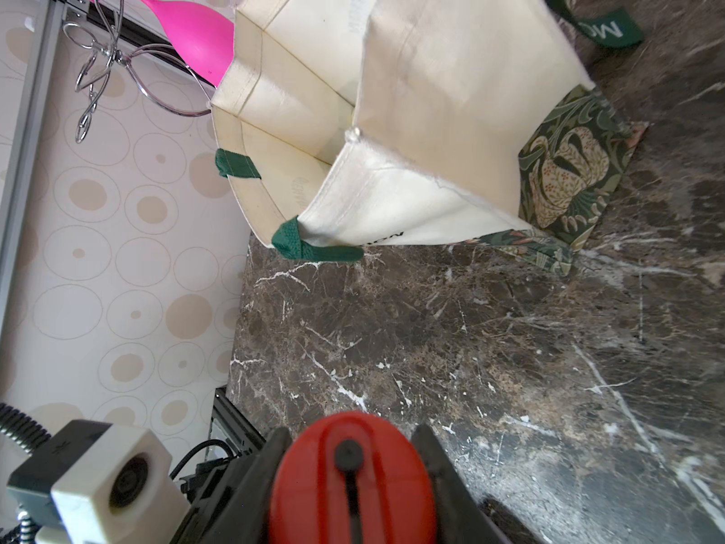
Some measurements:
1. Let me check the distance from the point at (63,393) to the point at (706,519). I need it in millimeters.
Estimated: 916 millimeters.
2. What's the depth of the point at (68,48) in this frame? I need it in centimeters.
Maybe 56.1 centimeters.
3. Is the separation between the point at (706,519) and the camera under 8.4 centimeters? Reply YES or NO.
NO.
